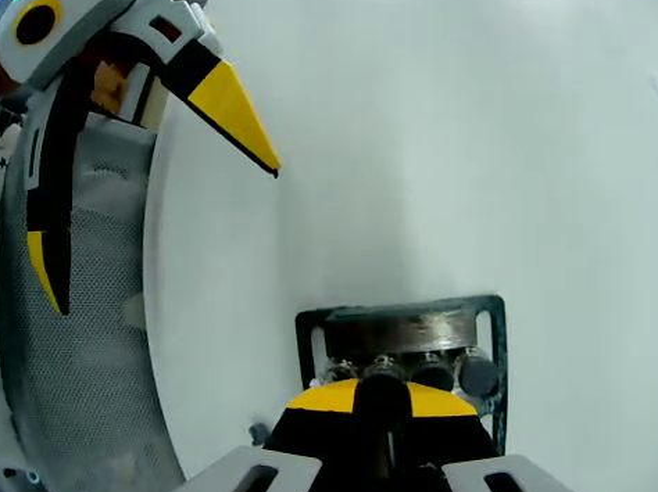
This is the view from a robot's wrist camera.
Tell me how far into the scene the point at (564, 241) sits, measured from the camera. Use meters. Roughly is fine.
Approximately 0.16 m.
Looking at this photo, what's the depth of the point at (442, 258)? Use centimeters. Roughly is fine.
Approximately 18 cm.
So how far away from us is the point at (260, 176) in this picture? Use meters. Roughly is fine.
Approximately 0.22 m.
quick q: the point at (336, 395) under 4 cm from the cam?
No.
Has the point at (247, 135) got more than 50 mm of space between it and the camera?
Yes.
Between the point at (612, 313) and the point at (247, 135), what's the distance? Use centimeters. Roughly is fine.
Approximately 27 cm.
